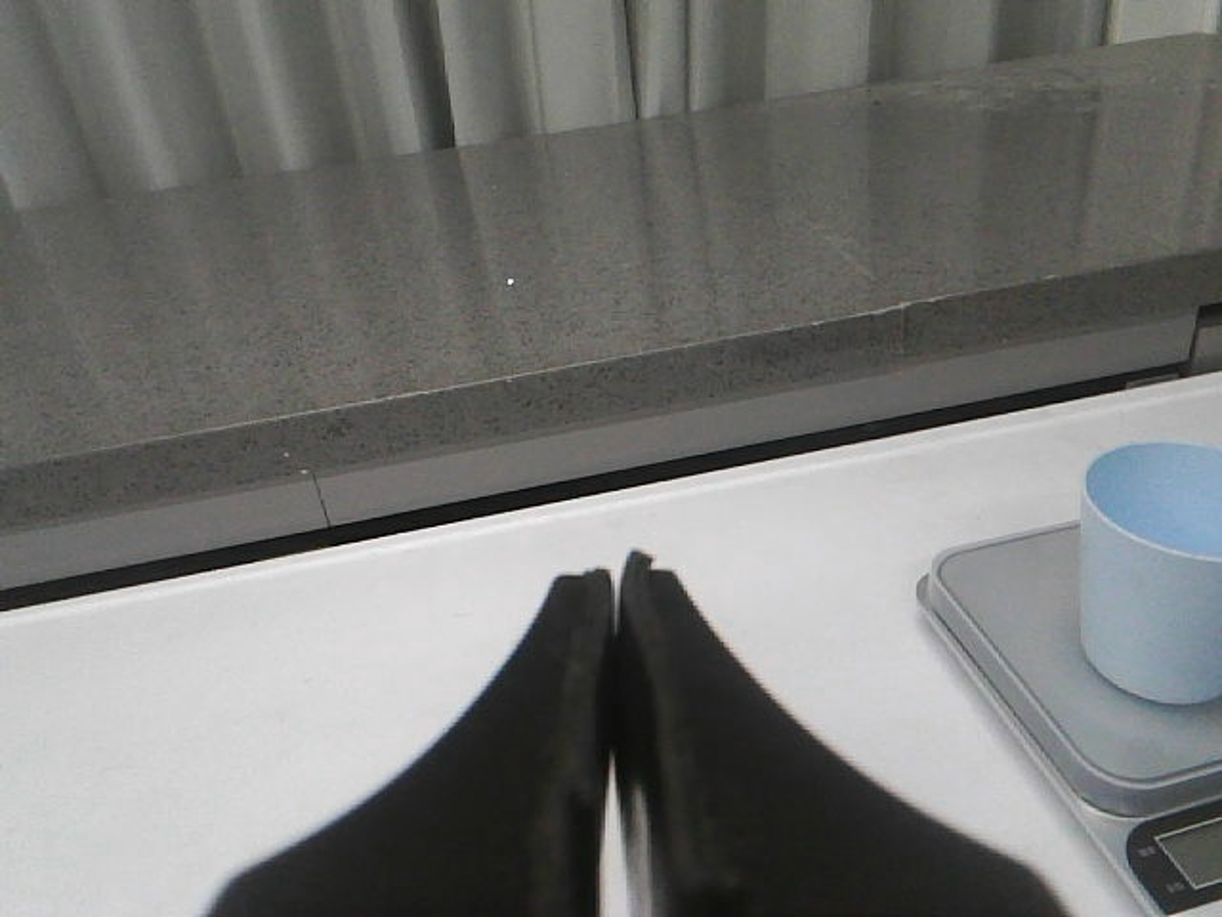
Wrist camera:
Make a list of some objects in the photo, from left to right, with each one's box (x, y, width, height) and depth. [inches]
1. gray digital scale: [918, 523, 304, 394]; 13.6 in
2. light blue cup: [1081, 443, 141, 260]; 14.9 in

